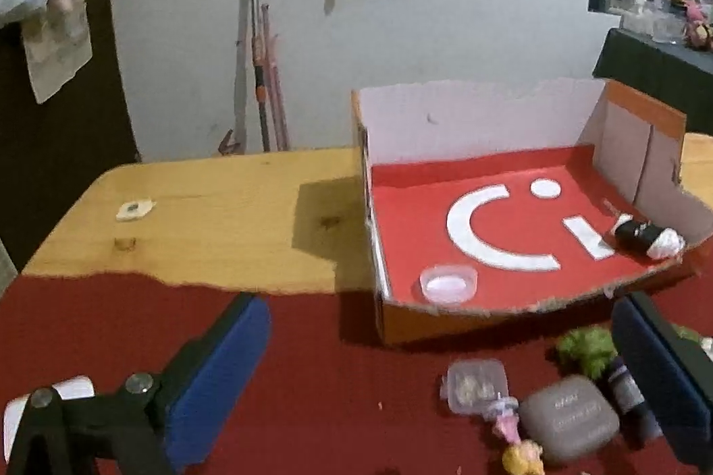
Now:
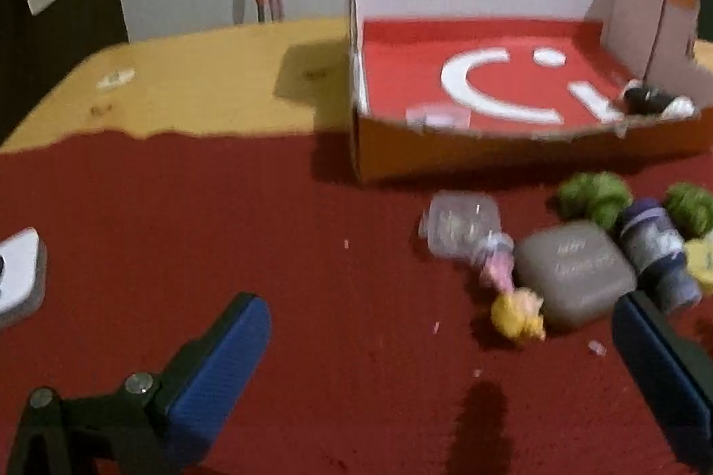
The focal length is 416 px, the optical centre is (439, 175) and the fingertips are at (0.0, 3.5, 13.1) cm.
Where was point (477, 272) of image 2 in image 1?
[490, 426]
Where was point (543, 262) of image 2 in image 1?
[543, 416]
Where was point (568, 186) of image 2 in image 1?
[564, 341]
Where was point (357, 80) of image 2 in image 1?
[377, 262]
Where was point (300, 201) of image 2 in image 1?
[330, 365]
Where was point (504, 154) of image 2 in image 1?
[509, 321]
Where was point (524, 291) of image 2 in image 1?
[528, 443]
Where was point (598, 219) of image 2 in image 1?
[589, 372]
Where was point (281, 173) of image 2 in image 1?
[309, 335]
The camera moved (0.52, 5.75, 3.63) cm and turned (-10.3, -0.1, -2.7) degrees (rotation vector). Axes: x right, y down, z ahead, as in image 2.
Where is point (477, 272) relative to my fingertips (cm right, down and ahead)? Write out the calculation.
Same point in image 1: (490, 426)
Lens distortion: too large to triangulate
Depth by eye ≈ 18.7 cm
Right of the camera = (x - centre x) · depth / focal length = (477 - 439) · 18.7 / 416 = 1.7 cm
Down from the camera = (y - centre y) · depth / focal length = (272 - 175) · 18.7 / 416 = 4.4 cm
From the fingertips = (right, down, depth) - fingertips = (1.7, 4.4, 18.7) - (0.0, 3.5, 13.1) = (1.7, 0.9, 5.6) cm
Between the fingers? no
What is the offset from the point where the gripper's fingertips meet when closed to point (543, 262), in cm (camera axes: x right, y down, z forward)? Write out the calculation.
Same point in image 1: (543, 416)
Lens distortion: too large to triangulate
Depth by eye ≈ 17.1 cm
Right of the camera ≈ 4.4 cm
Down from the camera ≈ 3.7 cm
From the fingertips = (right, down, depth) - fingertips = (4.4, 3.7, 17.1) - (0.0, 3.5, 13.1) = (4.4, 0.2, 4.0) cm
Between the fingers? no
